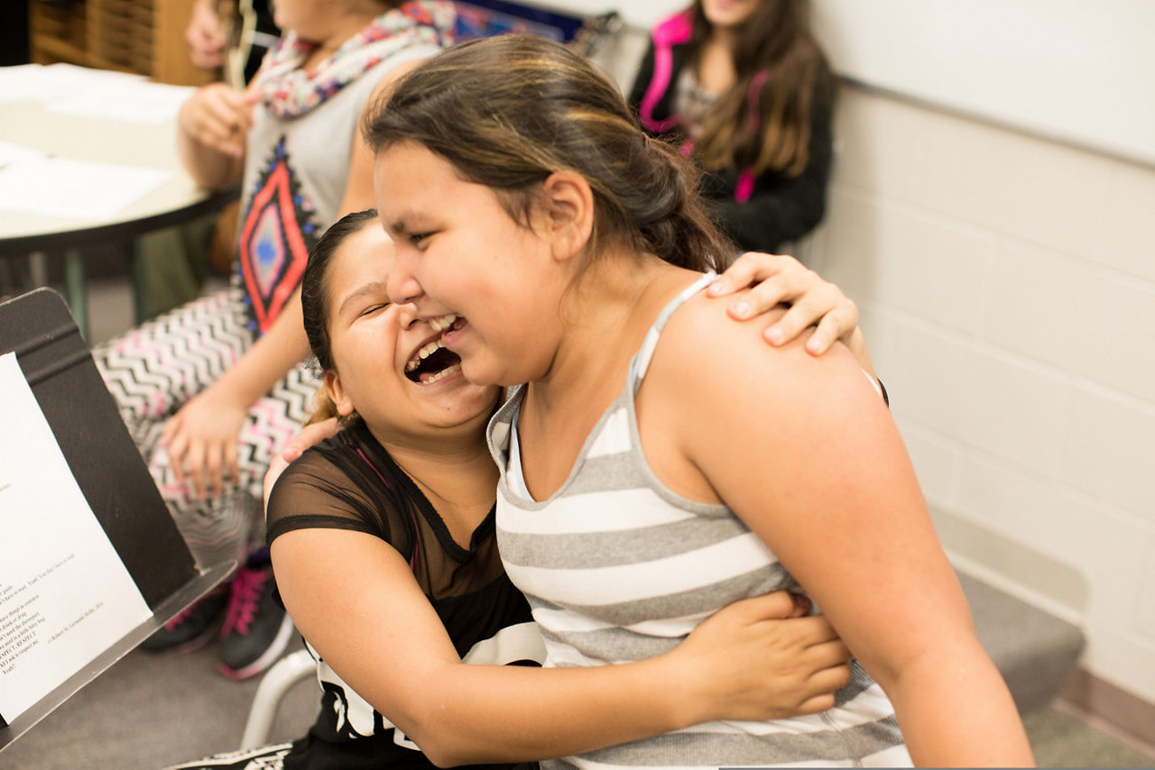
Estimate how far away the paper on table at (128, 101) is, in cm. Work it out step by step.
Endpoints: (46, 102), (178, 112)
Physical span: about 31.2 cm
Span in pixels = sqrt((178 - 46)^2 + (112 - 102)^2) = 132 px
Focal length: about 1100 px
Distance = focal length * physical span / span in pixels = 1100 * 31.2 / 132 = 260.0 cm
